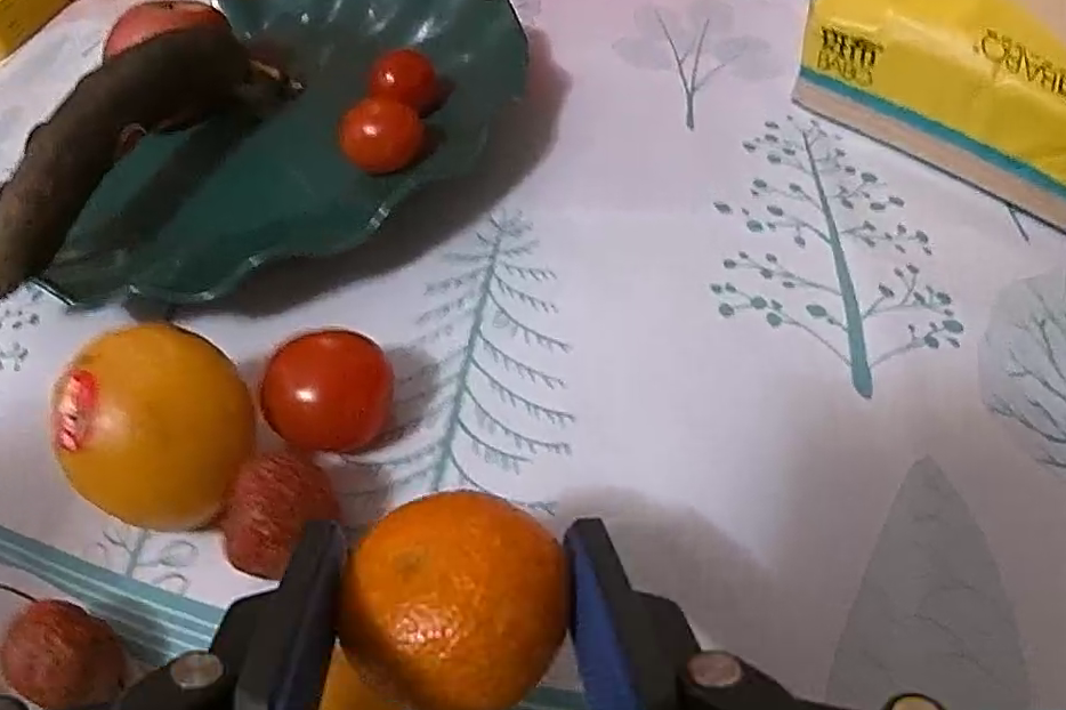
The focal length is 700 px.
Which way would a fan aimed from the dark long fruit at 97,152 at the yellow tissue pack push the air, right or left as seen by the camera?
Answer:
Right.
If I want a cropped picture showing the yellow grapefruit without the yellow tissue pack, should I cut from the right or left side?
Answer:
Right.
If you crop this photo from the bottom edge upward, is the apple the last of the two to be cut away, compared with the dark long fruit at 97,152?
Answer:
Yes.
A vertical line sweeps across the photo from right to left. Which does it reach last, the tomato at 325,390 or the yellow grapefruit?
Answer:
The yellow grapefruit.
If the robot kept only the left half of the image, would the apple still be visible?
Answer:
Yes.
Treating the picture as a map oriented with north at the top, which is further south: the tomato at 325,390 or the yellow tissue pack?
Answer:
The tomato.
